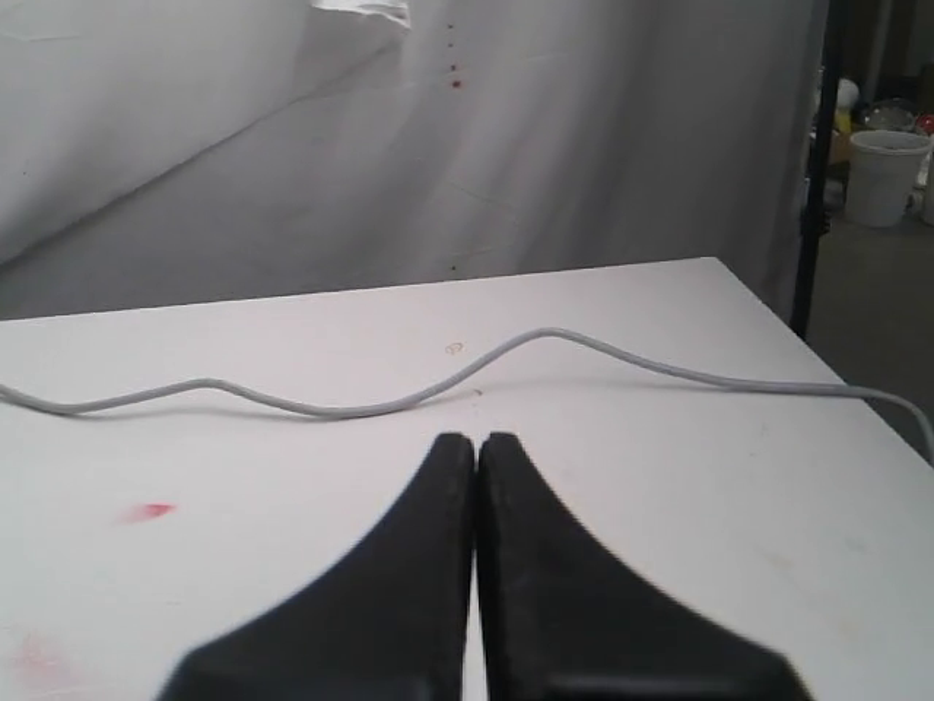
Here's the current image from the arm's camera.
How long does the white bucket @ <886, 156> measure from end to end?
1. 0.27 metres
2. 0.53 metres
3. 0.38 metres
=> 3
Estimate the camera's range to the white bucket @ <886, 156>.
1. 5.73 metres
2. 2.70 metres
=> 2
